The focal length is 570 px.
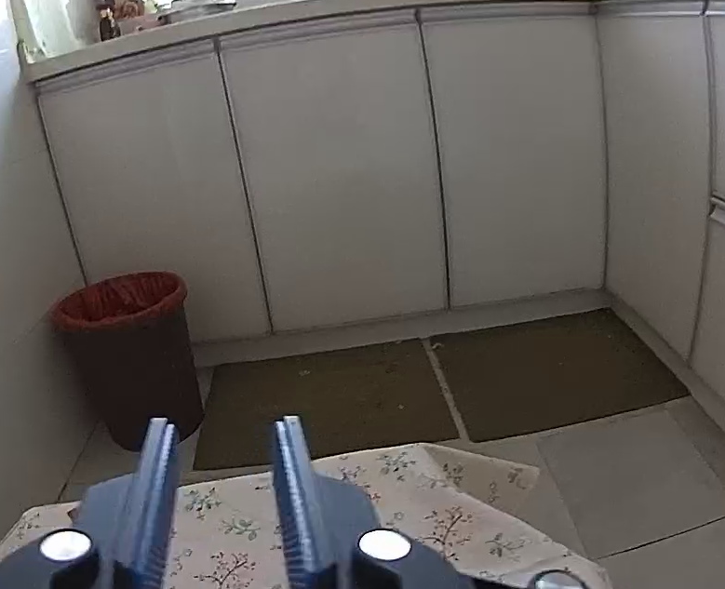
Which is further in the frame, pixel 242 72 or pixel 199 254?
pixel 199 254

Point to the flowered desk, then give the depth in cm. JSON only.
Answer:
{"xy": [433, 520], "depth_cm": 50.4}

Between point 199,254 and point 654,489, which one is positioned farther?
point 199,254

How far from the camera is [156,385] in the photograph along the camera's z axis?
1.003m

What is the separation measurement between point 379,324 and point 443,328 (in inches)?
6.05

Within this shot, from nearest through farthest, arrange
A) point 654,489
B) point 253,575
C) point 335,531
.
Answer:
point 335,531, point 253,575, point 654,489

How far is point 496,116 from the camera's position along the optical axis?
1.124m

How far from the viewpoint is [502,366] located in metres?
1.204

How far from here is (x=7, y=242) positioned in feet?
2.806

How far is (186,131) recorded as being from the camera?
1068mm

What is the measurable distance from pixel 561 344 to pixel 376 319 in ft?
1.416

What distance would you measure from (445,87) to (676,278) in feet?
1.918

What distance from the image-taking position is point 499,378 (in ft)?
3.836

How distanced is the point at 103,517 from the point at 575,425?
1.037m

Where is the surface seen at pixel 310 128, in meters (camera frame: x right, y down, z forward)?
(-0.095, -0.325, 1.095)

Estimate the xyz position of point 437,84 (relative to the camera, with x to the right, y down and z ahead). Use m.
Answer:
(0.164, -0.412, 1.087)

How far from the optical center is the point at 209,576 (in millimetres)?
455

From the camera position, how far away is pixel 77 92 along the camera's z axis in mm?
1005
